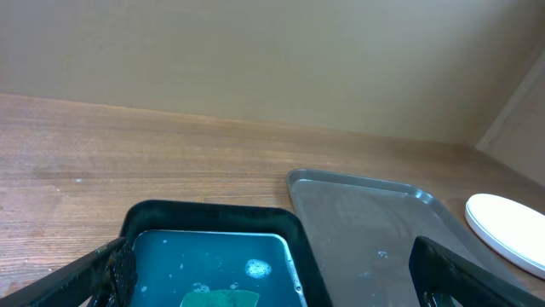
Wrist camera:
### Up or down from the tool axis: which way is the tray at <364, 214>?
For pointing at the tray at <364, 214>, the required vertical shift in gripper coordinates is down.

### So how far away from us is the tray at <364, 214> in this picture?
The tray at <364, 214> has a depth from the camera of 0.435 metres.

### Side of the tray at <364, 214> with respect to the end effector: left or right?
Aligning the TCP with the tray at <364, 214> requires a shift to the right.

